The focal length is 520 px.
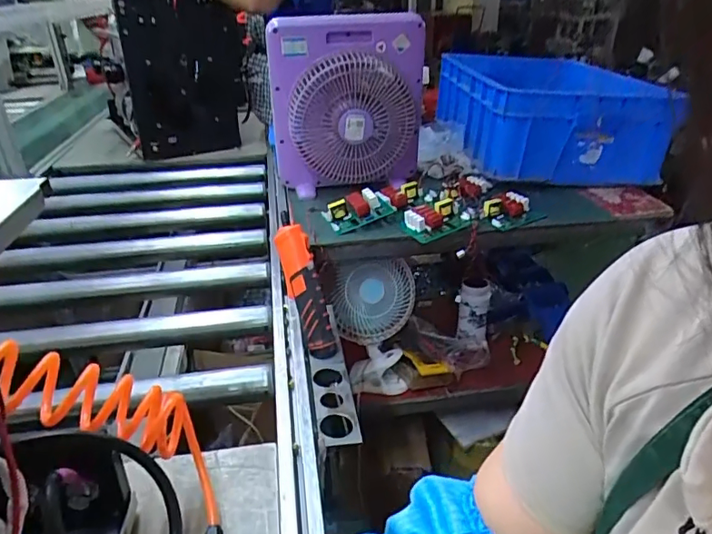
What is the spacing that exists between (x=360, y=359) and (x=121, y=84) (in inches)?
35.71

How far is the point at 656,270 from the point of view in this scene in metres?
0.240

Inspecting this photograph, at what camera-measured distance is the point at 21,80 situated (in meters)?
2.064

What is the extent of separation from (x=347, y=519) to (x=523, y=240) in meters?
0.790

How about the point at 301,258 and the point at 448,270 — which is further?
the point at 448,270

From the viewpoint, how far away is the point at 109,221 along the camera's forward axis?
1086mm

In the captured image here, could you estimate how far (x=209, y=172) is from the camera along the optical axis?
1.338m

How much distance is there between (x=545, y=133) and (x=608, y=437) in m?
0.945

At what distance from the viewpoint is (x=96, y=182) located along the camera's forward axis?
4.115 feet

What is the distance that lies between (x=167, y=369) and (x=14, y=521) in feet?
3.049

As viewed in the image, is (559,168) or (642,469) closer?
(642,469)

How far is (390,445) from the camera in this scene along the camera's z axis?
1.184m

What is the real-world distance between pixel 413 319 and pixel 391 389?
0.549 feet

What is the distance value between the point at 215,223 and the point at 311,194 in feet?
0.763

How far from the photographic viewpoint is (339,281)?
1.018 m

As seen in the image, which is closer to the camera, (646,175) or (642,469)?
(642,469)

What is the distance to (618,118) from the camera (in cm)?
107.3

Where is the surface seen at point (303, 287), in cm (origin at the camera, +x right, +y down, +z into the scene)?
(-7.4, 2.9, 73.5)

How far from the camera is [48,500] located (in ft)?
1.353

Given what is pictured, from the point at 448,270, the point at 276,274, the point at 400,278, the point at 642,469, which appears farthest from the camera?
the point at 448,270

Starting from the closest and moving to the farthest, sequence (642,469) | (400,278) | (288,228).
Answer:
(642,469), (288,228), (400,278)

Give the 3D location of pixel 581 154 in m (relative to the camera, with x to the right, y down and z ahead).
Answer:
(0.482, -0.239, 1.107)

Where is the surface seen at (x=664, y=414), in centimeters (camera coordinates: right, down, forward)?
(12.8, 6.1, 21.5)
